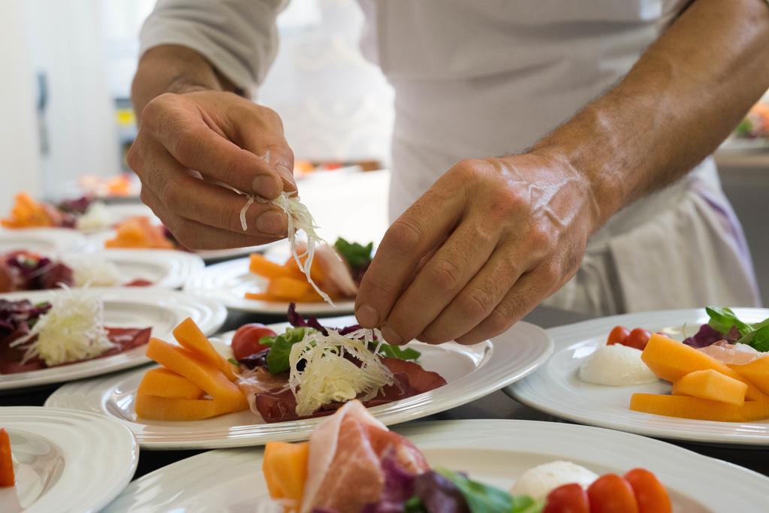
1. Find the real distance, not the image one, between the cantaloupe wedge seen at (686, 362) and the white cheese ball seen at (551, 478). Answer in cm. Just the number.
16.7
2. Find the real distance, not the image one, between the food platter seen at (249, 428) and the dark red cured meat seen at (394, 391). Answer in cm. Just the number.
10.0
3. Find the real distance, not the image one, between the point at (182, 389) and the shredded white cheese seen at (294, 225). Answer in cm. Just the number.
12.6
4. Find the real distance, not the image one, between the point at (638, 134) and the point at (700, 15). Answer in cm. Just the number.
16.7
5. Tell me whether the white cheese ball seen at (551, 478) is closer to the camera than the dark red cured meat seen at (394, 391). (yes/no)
yes
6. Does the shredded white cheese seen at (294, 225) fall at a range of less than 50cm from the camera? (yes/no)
no
